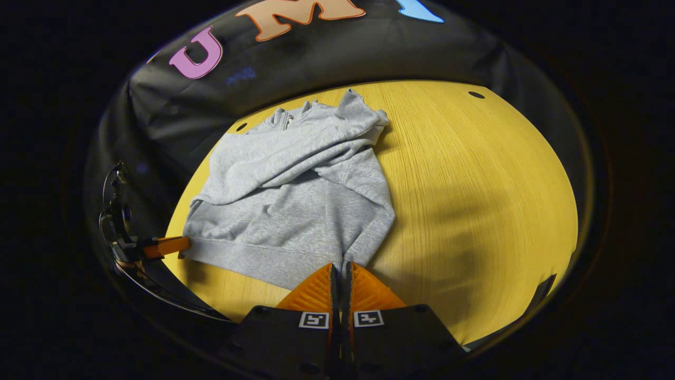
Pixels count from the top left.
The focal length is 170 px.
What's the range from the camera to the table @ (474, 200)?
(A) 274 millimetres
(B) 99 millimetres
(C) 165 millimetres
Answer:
C
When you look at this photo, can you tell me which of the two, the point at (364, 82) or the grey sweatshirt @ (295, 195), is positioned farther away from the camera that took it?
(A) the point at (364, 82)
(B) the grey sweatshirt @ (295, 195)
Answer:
A
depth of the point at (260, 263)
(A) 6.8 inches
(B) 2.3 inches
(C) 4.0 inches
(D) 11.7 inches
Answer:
A
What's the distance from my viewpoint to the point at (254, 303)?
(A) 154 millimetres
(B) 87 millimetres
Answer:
A
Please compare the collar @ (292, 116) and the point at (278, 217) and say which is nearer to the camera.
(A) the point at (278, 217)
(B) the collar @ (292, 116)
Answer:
A
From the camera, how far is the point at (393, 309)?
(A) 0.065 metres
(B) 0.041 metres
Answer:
A
